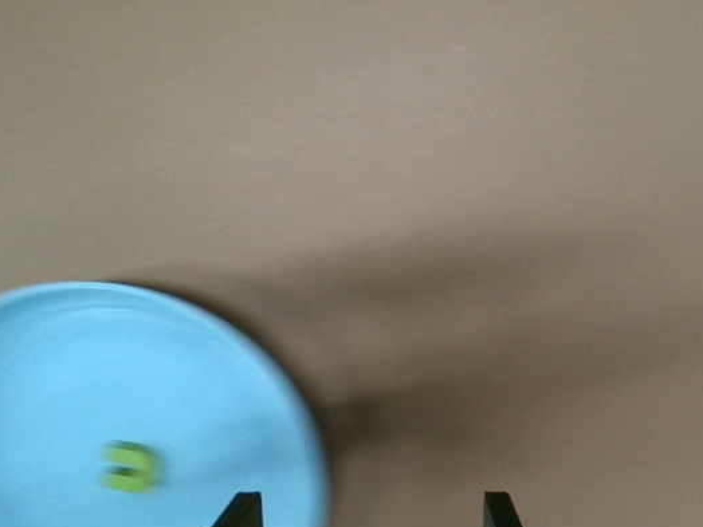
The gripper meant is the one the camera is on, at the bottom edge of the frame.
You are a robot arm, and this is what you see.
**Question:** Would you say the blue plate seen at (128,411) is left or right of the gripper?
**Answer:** left

